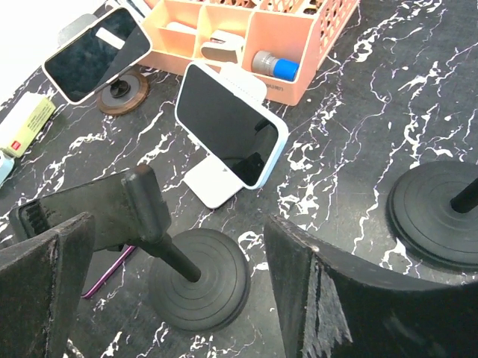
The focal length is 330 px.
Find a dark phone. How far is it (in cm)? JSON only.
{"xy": [92, 60], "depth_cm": 46.0}
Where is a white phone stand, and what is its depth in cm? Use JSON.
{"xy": [214, 184], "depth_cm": 40.1}
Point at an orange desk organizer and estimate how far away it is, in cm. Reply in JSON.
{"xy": [290, 27], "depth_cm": 40.5}
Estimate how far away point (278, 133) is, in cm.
27.9
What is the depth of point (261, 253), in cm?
35.0
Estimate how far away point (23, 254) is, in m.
0.093
